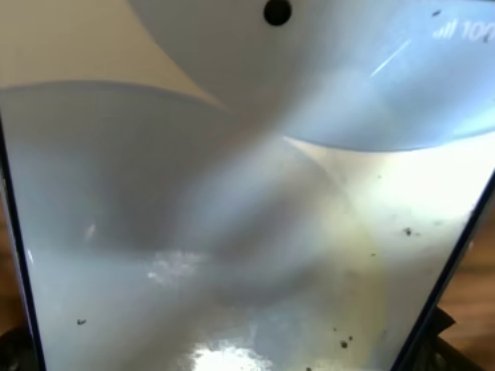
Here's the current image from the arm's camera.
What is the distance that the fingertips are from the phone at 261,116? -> 0.056 metres.
